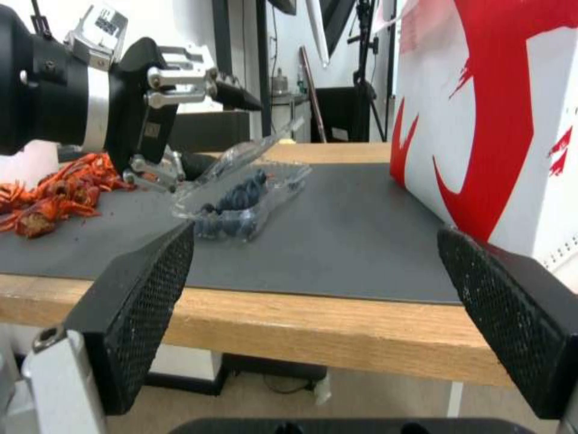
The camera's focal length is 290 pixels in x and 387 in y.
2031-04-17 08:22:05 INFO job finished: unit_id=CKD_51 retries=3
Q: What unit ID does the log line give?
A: The unit ID in the log line is CKD_51.
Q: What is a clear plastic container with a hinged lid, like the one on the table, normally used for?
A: Holding and protecting food
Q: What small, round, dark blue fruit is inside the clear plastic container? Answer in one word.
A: Blueberries
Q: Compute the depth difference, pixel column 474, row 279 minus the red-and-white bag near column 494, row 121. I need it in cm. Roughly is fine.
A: -13
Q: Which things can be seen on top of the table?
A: Crayfish, a container of blueberries, a red-and-white bag
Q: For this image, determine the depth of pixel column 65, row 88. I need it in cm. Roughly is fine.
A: 19
